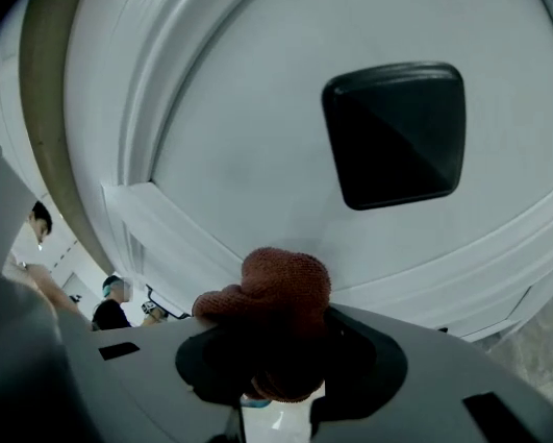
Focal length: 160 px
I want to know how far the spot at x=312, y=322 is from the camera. around 78 millimetres
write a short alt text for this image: gripper holding a reddish-brown cloth near a white panel
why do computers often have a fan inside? the fan moves air through the computer to keep its parts from overheating.
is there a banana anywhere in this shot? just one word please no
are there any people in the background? yes, there are people over on the left side.
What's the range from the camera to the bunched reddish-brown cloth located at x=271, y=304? around 78 millimetres
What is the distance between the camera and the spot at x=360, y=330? around 59 millimetres
